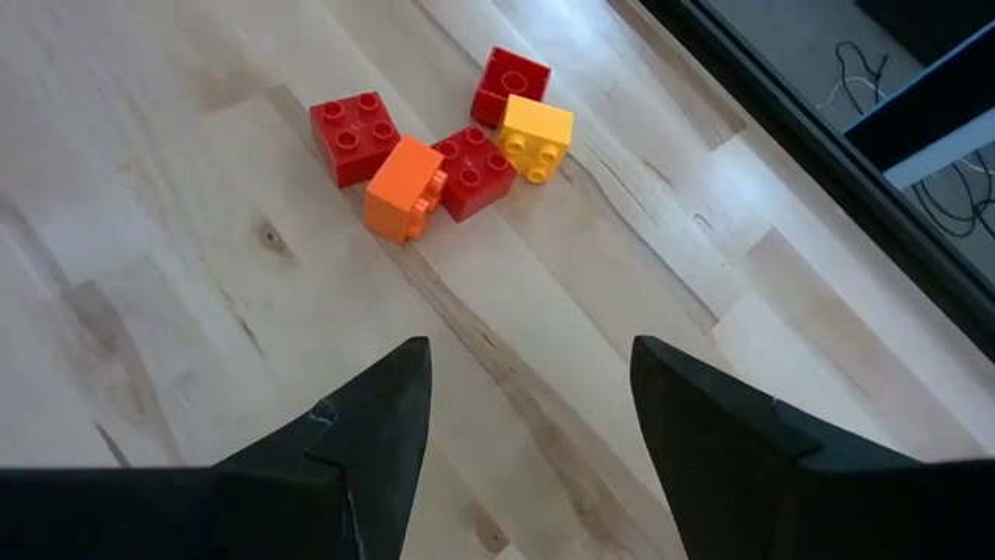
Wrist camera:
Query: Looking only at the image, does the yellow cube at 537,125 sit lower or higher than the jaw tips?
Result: higher
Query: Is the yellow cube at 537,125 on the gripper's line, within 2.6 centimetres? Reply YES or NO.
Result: NO
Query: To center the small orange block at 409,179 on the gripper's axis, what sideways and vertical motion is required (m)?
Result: left by 0.045 metres; up by 0.020 metres
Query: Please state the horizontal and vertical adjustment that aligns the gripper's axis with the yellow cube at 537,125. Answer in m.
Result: right by 0.008 metres; up by 0.039 metres
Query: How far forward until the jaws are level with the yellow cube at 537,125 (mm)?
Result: 142 millimetres
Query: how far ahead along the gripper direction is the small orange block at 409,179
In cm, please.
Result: 10.8 centimetres
